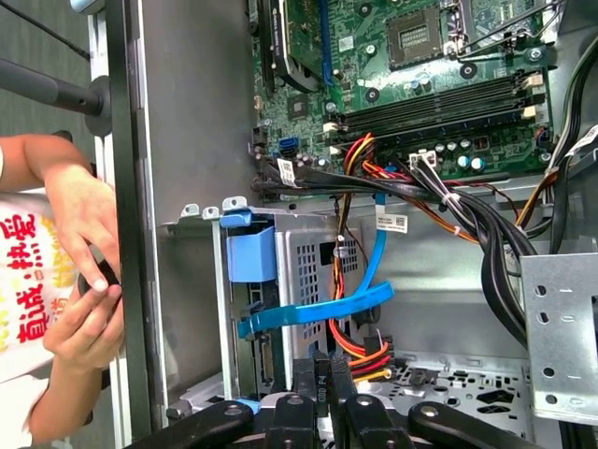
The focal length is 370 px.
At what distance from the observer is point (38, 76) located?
16.86 inches

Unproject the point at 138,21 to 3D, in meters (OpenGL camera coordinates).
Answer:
(-0.099, 0.129, -0.229)

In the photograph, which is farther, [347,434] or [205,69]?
[205,69]

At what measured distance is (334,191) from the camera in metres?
0.26

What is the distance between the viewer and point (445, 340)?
0.30 metres

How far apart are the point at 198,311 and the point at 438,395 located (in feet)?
0.60

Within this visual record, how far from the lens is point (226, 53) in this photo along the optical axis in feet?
1.11

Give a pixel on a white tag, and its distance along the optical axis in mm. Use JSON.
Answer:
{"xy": [392, 223], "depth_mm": 265}

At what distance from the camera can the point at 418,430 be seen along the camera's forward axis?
0.324 ft

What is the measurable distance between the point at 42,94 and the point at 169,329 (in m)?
0.36

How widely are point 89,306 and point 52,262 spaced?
0.29 meters

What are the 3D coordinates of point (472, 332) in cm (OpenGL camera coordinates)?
(13.9, -8.3, -29.3)

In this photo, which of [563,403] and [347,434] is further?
[563,403]

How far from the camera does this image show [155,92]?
252 millimetres

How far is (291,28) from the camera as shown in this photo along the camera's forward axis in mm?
275

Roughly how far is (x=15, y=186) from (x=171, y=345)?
57.8 centimetres

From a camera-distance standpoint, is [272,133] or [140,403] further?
[272,133]

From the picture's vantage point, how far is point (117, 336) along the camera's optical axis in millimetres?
456
